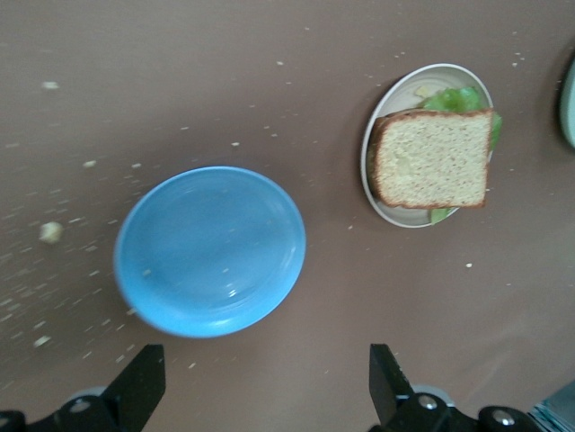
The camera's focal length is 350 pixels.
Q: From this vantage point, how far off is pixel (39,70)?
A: 28.4 cm.
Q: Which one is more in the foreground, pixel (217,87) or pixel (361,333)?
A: Pixel (217,87).
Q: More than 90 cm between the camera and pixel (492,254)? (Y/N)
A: N.
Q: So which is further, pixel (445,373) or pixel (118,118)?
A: Pixel (445,373).
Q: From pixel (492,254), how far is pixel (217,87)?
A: 50.1 cm.
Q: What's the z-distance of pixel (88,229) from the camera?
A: 33.9 cm.
